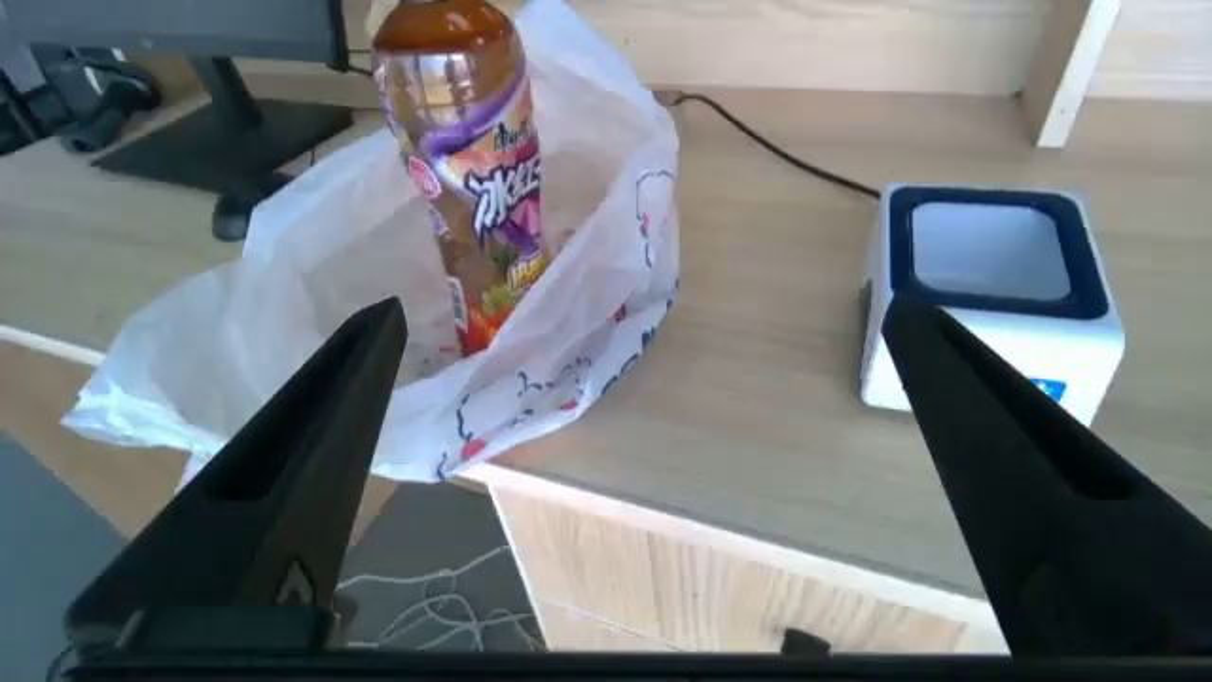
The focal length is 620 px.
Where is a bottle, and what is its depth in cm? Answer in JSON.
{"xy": [451, 78], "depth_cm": 22.7}
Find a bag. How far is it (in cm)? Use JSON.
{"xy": [209, 349], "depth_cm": 29.9}
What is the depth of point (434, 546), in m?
1.329
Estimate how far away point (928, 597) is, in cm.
24.2
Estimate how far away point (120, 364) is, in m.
0.259
